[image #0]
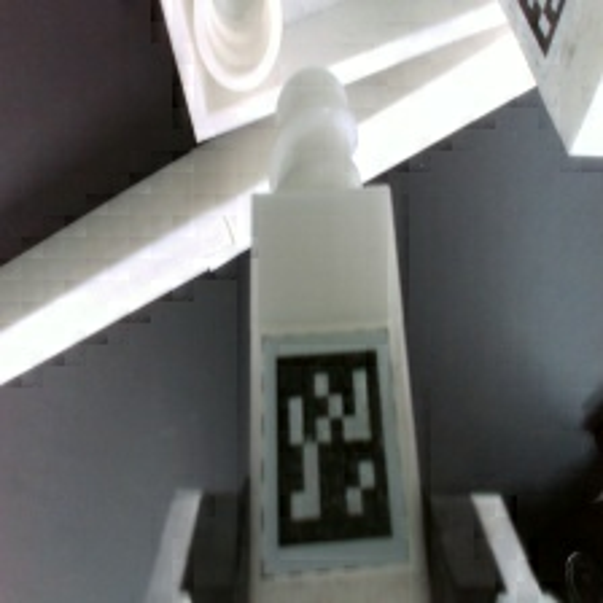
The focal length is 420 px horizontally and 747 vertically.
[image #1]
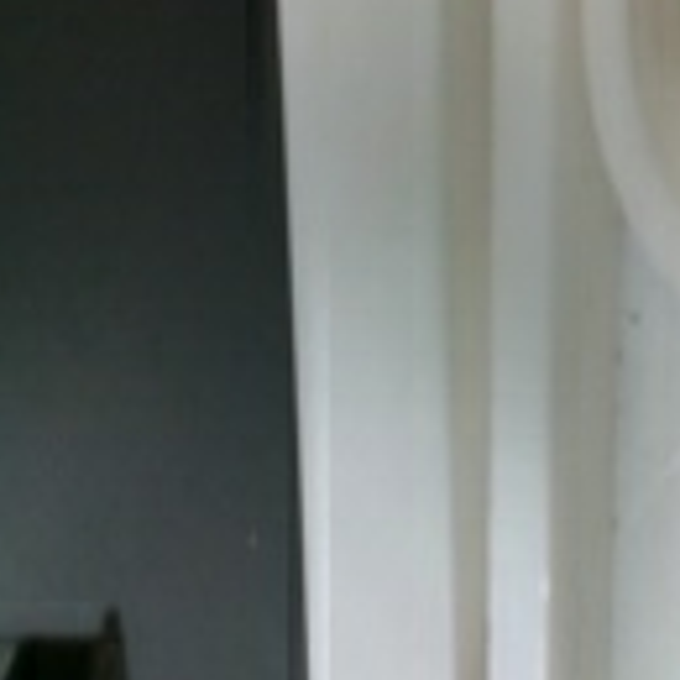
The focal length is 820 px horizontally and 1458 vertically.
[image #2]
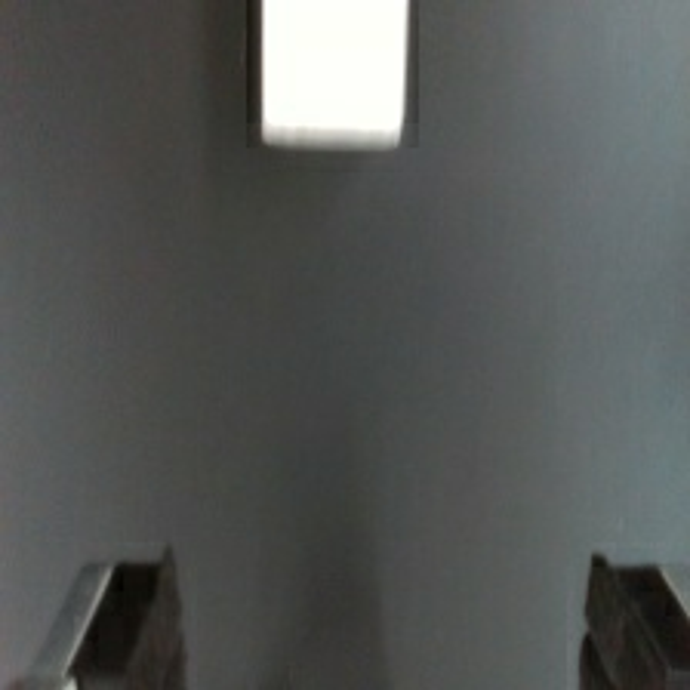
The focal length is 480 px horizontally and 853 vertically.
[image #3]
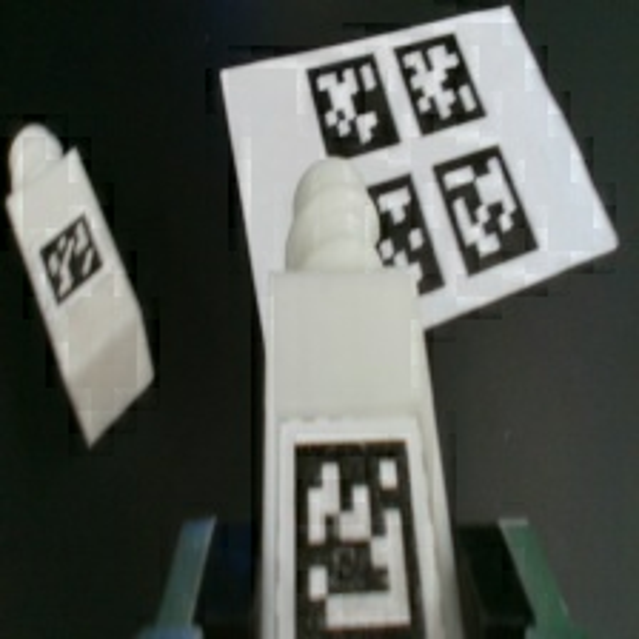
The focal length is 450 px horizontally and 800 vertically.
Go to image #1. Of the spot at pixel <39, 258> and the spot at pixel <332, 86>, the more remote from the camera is the spot at pixel <39, 258>.
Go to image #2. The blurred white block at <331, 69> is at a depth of 10 cm.
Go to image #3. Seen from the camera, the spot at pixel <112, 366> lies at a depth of 19 cm.
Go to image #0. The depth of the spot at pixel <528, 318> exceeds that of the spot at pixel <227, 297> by 5 cm.
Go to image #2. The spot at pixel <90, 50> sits 13 cm from the camera.
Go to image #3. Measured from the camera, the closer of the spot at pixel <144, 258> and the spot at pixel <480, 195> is the spot at pixel <144, 258>.
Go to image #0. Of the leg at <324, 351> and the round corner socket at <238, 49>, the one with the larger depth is the round corner socket.
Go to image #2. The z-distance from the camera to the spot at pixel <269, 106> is 10 cm.
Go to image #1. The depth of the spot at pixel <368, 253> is 9 cm.
